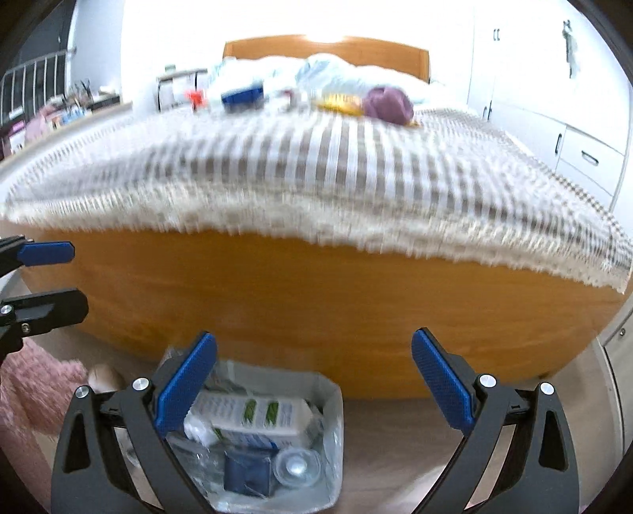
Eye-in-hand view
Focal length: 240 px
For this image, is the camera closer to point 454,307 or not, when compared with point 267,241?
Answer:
No.
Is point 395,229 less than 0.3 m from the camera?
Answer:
Yes.
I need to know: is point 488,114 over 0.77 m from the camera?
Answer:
Yes.
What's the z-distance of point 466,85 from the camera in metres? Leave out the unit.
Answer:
1.434
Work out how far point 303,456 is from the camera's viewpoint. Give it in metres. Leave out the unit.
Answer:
0.262
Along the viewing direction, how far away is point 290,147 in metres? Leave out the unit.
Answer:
0.143
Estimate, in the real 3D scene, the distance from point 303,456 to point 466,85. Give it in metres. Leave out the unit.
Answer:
2.600
